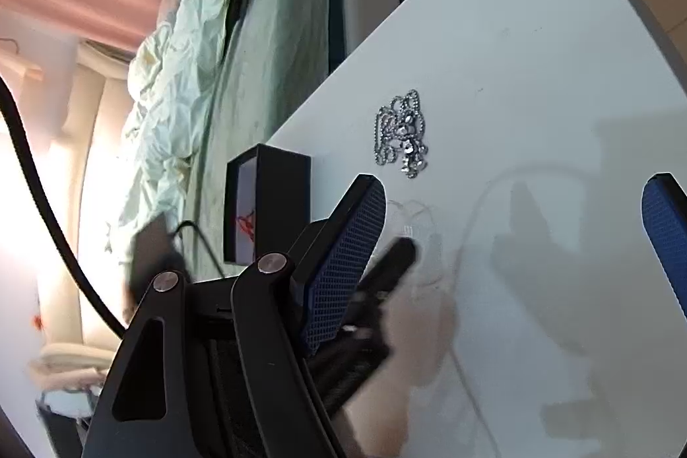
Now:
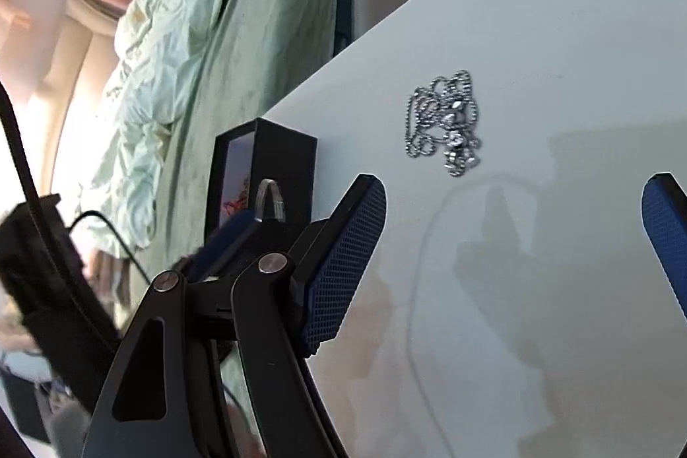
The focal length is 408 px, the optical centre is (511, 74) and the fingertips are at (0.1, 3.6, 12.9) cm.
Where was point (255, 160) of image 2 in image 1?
[258, 182]
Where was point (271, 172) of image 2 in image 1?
[274, 191]
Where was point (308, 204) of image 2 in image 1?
[307, 214]
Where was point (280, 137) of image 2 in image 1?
[280, 159]
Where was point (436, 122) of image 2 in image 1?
[394, 135]
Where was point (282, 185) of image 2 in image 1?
[283, 201]
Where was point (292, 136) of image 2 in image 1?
[289, 157]
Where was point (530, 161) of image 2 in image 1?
[483, 163]
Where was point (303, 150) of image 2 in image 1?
[300, 167]
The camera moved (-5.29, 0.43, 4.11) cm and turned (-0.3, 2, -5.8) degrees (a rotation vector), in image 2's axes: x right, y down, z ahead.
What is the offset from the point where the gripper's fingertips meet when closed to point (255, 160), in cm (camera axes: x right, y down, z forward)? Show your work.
Same point in image 1: (258, 182)
Lens distortion: too large to triangulate
Depth ≈ 25.4 cm
Right of the camera ≈ -19.0 cm
Down from the camera ≈ 6.4 cm
From the fingertips = (right, down, depth) − fingertips = (-19.0, 6.4, 25.4) − (0.1, 3.6, 12.9) = (-19.1, 2.8, 12.5) cm
Would the fingertips close on that exact spot? no
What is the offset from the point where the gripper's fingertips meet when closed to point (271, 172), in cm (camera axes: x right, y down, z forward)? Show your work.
Same point in image 1: (274, 191)
Lens distortion: too large to triangulate
Depth ≈ 26.4 cm
Right of the camera ≈ -18.1 cm
Down from the camera ≈ 7.4 cm
From the fingertips = (right, down, depth) − fingertips = (-18.1, 7.4, 26.4) − (0.1, 3.6, 12.9) = (-18.2, 3.8, 13.5) cm
Would the fingertips close on that exact spot? no
